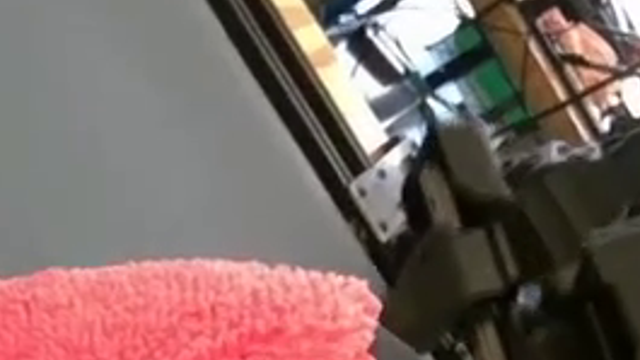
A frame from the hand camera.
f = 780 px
Question: Which one is closer to the lens, pixel (x=300, y=44) or pixel (x=617, y=349), in this image?
Answer: pixel (x=617, y=349)

Question: Estimate depth: pixel (x=30, y=44).
Answer: 41.9 cm

Question: Depth to pixel (x=291, y=114), please.
Answer: 60.9 cm

Question: Which object, pixel (x=95, y=20) or pixel (x=452, y=257), has more distance to the camera?
Answer: pixel (x=95, y=20)

Question: Quick check: how far is pixel (x=361, y=131) from pixel (x=30, y=44)?
Answer: 35.6 cm

Question: Say whether pixel (x=361, y=131) is located less than 100 cm from the camera that shot this.
Answer: yes

